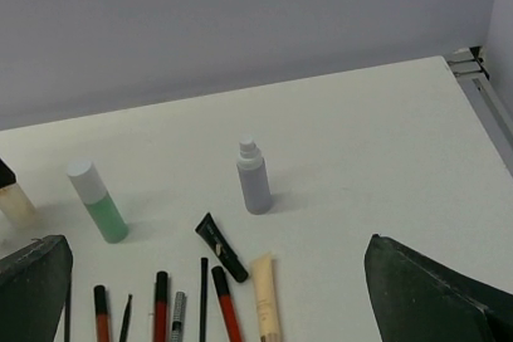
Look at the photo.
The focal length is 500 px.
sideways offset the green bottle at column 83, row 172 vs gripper Left 13.9 centimetres
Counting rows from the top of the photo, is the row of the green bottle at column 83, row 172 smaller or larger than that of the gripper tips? Smaller
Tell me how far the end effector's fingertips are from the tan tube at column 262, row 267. Roughly 37.1 centimetres
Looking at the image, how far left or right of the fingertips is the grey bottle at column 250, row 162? Right 3.6 centimetres
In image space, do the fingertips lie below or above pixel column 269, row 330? Above
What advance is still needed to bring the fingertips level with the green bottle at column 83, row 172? Roughly 26.2 centimetres
